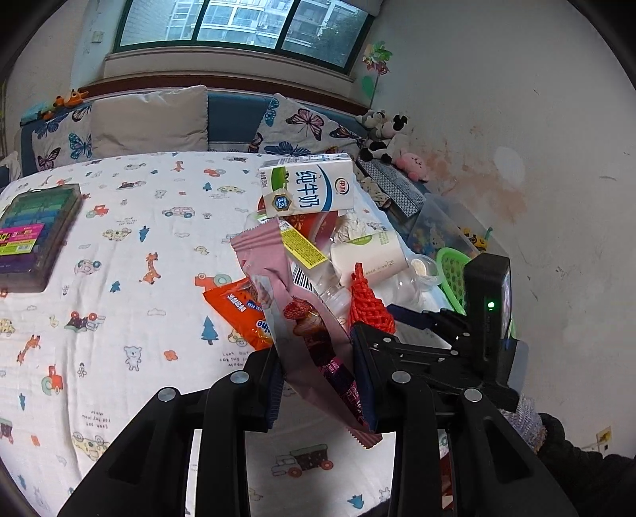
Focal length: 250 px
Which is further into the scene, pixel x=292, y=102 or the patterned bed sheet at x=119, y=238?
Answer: Pixel x=292, y=102.
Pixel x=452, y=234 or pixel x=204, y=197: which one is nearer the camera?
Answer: Pixel x=204, y=197.
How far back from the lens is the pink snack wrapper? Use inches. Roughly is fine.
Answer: 4 in.
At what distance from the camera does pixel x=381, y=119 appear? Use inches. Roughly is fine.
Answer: 50 in.
